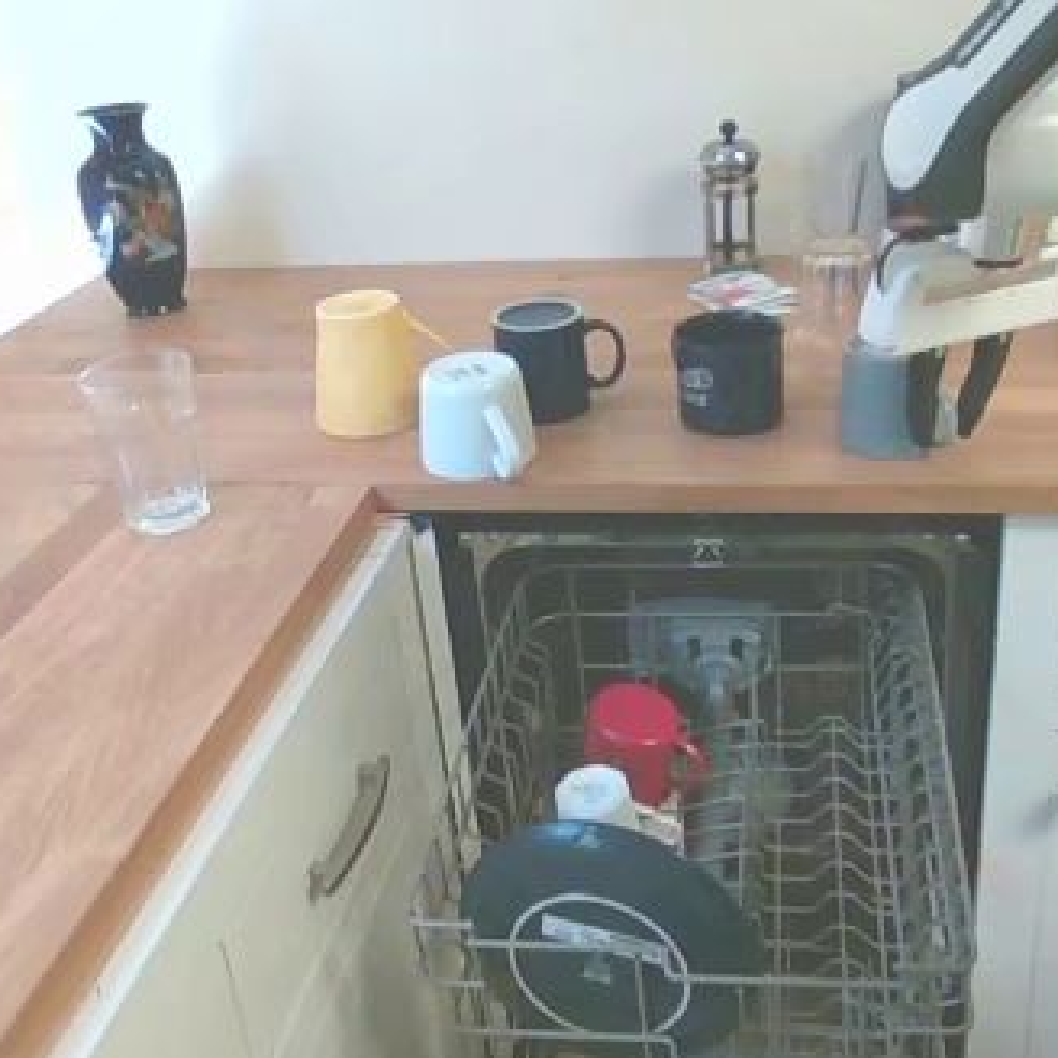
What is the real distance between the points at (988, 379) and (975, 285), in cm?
9.9
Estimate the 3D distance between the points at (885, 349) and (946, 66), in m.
0.234
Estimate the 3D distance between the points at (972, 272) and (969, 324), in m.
0.044
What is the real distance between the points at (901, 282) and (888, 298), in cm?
1.6
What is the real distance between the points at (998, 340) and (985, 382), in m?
0.037
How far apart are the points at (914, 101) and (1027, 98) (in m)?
0.082
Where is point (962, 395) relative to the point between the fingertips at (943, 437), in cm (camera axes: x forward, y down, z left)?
-0.3, -3.4, -1.5
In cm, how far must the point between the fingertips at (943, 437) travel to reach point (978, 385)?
5.2
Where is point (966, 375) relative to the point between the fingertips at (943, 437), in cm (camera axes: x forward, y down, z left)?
-1.1, -5.0, -1.5
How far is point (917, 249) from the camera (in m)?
0.931
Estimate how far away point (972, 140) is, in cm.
76.7
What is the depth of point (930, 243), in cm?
93.5
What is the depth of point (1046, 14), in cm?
69.4
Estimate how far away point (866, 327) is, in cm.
95.2
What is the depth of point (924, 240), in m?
0.929
